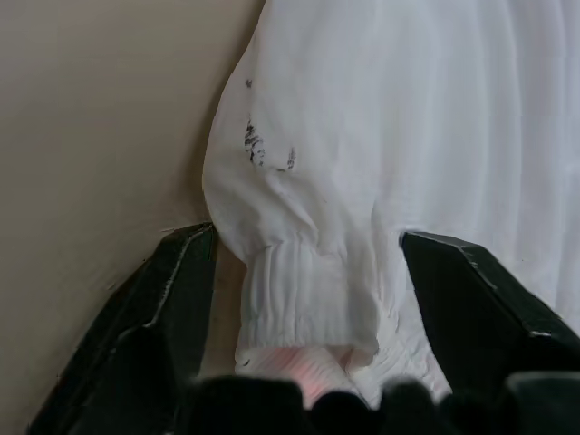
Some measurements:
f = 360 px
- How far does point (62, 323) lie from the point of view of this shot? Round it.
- 9 cm.
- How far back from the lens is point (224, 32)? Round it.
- 10 cm.
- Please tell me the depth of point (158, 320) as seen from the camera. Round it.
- 6 cm.
